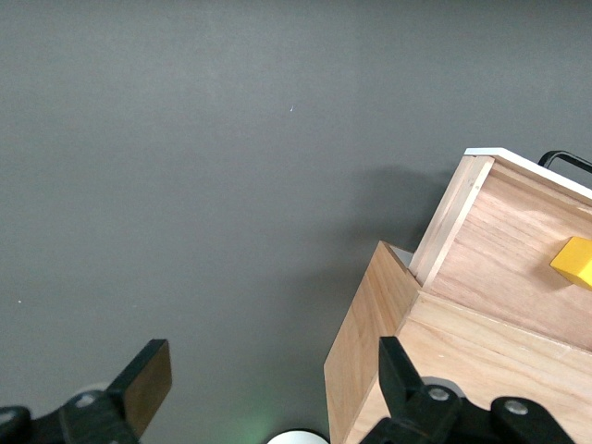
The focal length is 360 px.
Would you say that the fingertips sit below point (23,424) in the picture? No.
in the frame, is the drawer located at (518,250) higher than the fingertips Yes.
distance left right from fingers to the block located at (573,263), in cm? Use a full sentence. I need to move sideways to line up with the block located at (573,263), and the move is 34.8 centimetres right.
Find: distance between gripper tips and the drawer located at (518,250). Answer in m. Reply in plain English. Straight-line range from the fingertips to the drawer located at (518,250): 0.426 metres.
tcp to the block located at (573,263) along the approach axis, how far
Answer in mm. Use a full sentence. The axial distance from the jaws to the block located at (573,263) is 274 millimetres.
